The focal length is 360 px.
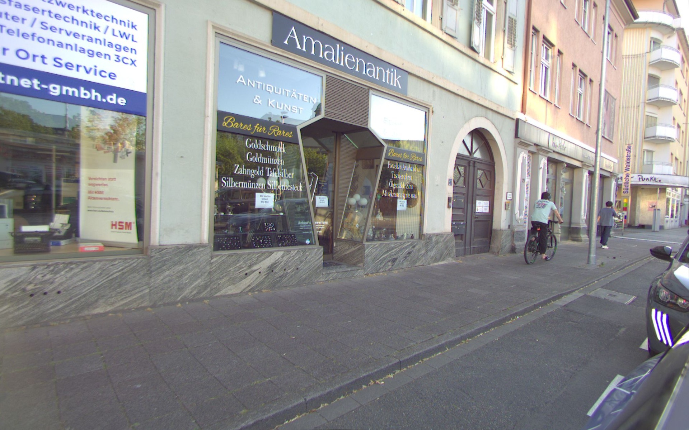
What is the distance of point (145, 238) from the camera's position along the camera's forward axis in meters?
4.11

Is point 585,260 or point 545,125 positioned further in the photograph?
point 545,125

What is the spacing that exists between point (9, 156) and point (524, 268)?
16728 millimetres

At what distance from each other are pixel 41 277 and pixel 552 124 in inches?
534

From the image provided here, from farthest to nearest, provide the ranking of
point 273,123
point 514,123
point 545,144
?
point 545,144 → point 514,123 → point 273,123

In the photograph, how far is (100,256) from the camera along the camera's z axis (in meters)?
3.81

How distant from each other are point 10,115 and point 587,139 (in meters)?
19.5

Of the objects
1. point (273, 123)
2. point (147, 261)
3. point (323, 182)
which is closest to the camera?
point (147, 261)

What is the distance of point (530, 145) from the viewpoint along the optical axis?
36.3 ft

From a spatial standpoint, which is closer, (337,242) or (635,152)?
(337,242)

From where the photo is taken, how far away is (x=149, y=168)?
163 inches

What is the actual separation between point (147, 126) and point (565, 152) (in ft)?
45.9

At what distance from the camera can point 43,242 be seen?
3645 mm

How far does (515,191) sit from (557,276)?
3850 mm

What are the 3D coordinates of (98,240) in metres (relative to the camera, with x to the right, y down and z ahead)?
(-2.85, 0.34, 4.20)

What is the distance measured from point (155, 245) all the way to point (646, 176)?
36202 millimetres

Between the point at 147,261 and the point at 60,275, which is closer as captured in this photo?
the point at 60,275

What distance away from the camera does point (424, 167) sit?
298 inches

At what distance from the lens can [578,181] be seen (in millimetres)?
15029

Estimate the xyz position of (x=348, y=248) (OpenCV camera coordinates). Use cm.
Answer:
(17, 70, 674)

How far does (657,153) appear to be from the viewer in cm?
3165

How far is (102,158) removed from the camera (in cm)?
422

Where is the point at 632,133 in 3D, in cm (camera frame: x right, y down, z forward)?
(2508, -643, 3055)
